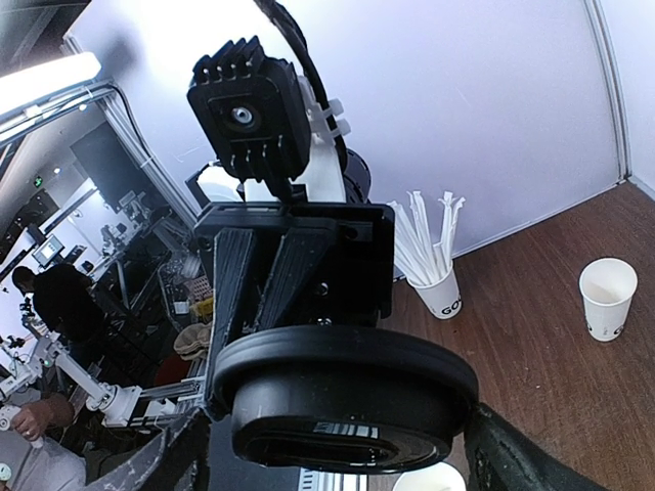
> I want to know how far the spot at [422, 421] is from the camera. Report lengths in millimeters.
Approximately 77 millimeters
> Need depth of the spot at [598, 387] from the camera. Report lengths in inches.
Approximately 14.6 inches
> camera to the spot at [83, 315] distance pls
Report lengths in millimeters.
Approximately 2213 millimeters
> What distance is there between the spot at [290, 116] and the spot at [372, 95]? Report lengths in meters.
Approximately 0.563 meters
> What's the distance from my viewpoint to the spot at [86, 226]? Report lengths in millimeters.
Approximately 3189 millimeters
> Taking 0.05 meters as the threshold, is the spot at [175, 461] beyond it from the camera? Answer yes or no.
Yes
